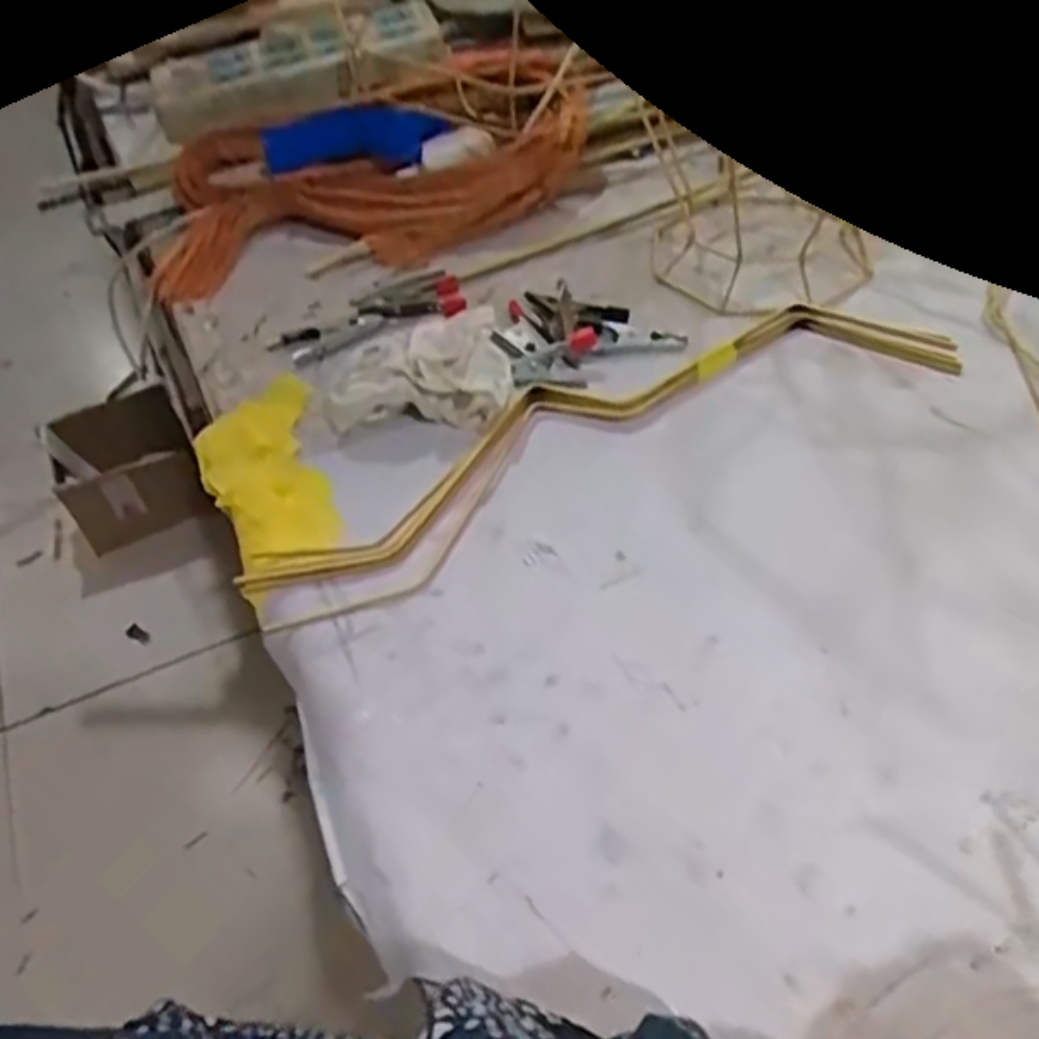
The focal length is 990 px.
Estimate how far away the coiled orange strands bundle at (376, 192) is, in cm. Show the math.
Opposite edges: (154, 266), (586, 127)
Real size ≈ 33.2 cm
Size in pixels = √((586 − 154)² + (266 − 127)²) = 454 px
Depth = focal length × real size / size in pixels = 990 × 33.2 / 454 = 72.4 cm
